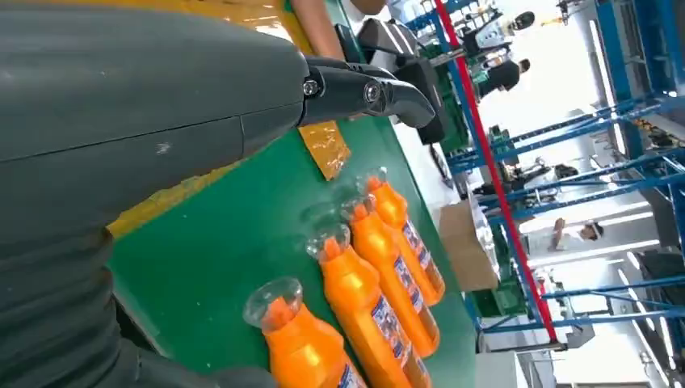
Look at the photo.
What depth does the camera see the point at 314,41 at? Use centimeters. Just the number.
62.5
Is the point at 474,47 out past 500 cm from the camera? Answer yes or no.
no
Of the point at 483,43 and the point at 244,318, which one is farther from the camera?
point at 483,43
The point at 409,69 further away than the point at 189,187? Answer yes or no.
yes
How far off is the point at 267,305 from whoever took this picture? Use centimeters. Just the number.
31.8
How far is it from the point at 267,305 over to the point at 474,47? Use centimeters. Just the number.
260.2
